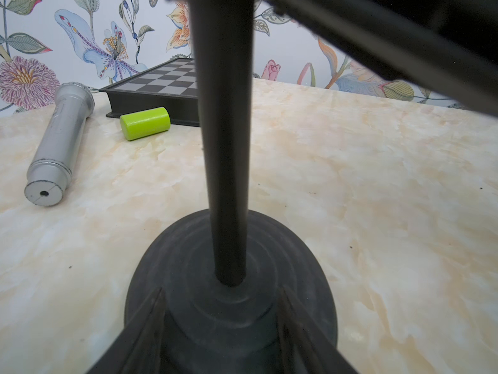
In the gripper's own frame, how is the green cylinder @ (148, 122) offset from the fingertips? 0.094 meters to the left, 0.026 meters up and 0.209 meters forward
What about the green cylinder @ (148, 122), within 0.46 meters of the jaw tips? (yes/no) Yes
